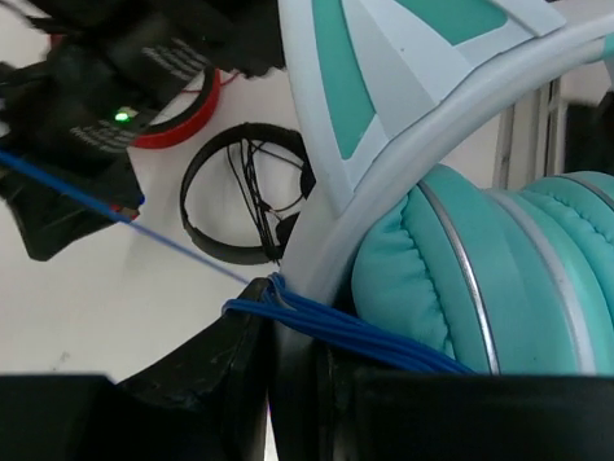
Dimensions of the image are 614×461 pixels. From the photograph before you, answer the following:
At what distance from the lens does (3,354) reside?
1.605ft

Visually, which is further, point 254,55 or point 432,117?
point 254,55

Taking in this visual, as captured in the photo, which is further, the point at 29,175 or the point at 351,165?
the point at 29,175

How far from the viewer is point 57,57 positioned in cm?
24.5

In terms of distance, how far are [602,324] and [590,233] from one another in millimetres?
20

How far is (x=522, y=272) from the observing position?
8.9 centimetres

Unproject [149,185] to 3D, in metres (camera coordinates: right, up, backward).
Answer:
(-0.168, 0.048, -0.548)

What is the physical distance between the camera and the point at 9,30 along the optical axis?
616 millimetres

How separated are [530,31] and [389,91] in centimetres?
2.5

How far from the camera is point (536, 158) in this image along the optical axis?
548 mm

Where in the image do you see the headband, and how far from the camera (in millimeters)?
(336, 216), 94 millimeters

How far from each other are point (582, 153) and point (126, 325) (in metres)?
0.50

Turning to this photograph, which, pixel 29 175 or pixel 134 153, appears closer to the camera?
pixel 29 175

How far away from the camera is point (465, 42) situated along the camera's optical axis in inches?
3.37

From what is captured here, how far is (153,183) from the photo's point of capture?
0.55m

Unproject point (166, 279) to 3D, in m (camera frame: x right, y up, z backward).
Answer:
(-0.141, -0.049, -0.513)

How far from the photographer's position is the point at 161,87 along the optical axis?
255 mm

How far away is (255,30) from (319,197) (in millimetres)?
143
